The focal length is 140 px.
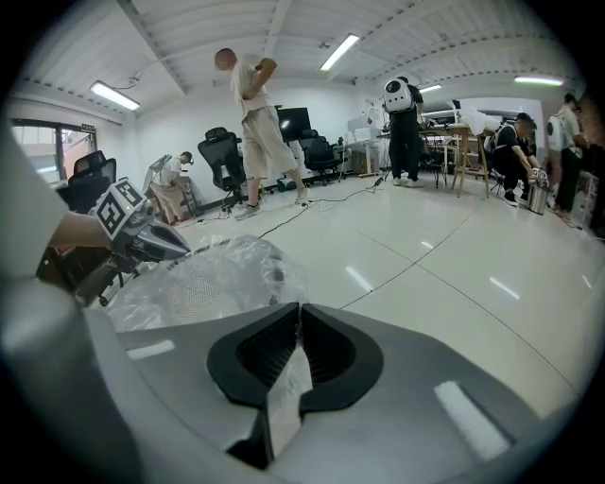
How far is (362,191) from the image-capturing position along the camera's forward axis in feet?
5.38

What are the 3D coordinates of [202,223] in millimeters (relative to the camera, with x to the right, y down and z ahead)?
(-1353, -194, 1715)

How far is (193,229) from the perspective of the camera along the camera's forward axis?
5.174ft

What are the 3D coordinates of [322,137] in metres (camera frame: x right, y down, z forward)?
(0.499, -2.405, 2.994)

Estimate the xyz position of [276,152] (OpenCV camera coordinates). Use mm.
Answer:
(-250, -835, 1268)

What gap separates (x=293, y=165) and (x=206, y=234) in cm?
109.6

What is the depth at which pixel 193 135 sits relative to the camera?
224.5cm

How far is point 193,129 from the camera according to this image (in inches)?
85.94

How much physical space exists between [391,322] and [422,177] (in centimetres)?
313.5

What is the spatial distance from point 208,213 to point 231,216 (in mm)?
1204

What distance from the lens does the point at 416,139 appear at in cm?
120.8

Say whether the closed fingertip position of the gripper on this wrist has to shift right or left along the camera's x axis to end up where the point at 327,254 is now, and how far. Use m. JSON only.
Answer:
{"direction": "right", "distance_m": 0.118}

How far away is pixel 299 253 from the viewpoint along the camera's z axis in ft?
2.17

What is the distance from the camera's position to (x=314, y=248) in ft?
2.23

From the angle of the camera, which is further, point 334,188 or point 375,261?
point 334,188

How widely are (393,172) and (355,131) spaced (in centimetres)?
147.5

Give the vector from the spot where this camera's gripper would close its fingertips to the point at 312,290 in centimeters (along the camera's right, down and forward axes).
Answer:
(4.1, 11.9, 34.0)

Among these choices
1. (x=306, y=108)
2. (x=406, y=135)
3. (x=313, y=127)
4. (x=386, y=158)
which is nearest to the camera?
(x=406, y=135)

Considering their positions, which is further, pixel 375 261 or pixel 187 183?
pixel 187 183

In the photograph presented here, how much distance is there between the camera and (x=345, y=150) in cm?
308.5

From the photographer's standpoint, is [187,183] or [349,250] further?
[187,183]

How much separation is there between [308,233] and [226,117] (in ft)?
11.23

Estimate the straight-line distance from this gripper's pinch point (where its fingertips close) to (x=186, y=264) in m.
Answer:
0.22

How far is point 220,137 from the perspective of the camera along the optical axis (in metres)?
1.32

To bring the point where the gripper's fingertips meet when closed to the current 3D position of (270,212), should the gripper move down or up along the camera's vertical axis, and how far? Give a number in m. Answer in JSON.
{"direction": "up", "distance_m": 0.324}

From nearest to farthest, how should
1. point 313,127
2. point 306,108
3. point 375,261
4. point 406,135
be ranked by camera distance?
point 375,261 → point 406,135 → point 306,108 → point 313,127

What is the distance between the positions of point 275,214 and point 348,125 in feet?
12.10
